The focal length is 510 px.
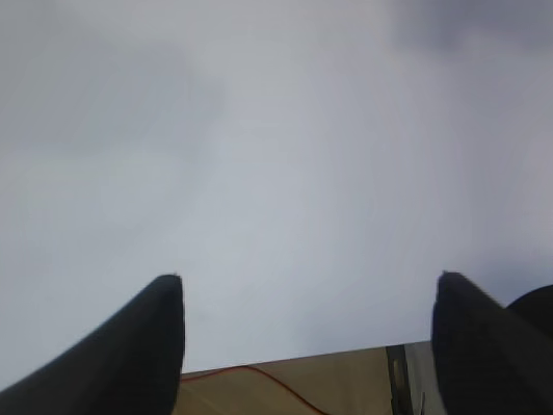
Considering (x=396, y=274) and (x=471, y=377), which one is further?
(x=396, y=274)

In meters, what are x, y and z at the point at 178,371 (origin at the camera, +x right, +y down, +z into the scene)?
(-0.022, 0.036, 0.117)

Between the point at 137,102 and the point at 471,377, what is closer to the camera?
the point at 471,377

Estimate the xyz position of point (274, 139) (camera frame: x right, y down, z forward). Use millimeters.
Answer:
(-1, -41, 306)

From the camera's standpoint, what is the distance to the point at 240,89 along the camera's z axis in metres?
0.303

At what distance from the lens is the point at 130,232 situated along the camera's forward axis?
1.082 feet

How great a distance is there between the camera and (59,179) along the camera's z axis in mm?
329

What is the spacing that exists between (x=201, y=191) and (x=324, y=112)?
3.56 inches

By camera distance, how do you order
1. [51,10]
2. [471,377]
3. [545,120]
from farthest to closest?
[51,10]
[545,120]
[471,377]

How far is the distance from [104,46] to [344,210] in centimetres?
17.5

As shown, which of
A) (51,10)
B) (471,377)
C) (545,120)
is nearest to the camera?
(471,377)

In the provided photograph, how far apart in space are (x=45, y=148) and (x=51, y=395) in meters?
0.283

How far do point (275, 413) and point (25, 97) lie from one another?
0.850 meters

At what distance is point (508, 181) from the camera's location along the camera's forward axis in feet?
0.957

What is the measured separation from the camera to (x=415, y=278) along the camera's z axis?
1.022ft

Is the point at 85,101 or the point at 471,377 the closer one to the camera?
the point at 471,377

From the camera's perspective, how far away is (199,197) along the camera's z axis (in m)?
0.320

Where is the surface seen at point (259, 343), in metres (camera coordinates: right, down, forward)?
(-0.011, 0.087, 0.334)

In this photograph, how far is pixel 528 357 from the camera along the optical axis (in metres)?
0.081

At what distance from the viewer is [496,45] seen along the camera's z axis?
0.909ft

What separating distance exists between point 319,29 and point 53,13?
0.161 m

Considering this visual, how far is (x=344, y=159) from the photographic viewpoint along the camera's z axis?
0.303 meters

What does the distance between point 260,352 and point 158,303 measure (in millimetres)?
243
